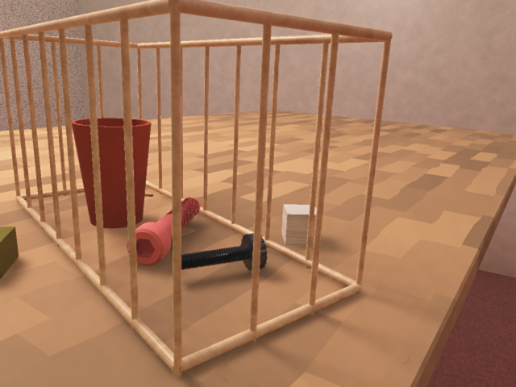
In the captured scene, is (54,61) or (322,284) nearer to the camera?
(322,284)

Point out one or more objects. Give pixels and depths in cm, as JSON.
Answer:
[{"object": "cup", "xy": [113, 167], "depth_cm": 39.1}, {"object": "bolt", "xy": [226, 255], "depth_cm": 32.5}]

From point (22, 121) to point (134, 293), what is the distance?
0.864 ft

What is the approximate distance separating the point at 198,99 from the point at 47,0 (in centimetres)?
135.7

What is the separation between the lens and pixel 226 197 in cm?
53.4

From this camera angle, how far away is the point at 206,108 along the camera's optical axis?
0.428m

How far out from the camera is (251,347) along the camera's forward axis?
0.801 feet

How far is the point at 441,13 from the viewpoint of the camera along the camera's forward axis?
2.197 m

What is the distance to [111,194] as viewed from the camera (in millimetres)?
400

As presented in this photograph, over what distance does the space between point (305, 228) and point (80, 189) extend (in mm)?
291

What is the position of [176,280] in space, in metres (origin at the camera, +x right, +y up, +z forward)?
(-0.038, -0.042, 0.203)

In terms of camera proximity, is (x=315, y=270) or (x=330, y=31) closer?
(x=330, y=31)

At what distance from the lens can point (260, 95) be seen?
0.694 feet

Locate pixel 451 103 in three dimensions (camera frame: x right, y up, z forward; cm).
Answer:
(102.1, 47.5, 226.7)

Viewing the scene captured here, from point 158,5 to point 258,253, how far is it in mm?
131

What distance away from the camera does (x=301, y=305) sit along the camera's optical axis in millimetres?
291

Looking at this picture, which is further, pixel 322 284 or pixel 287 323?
pixel 322 284

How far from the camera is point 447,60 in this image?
7.315 feet
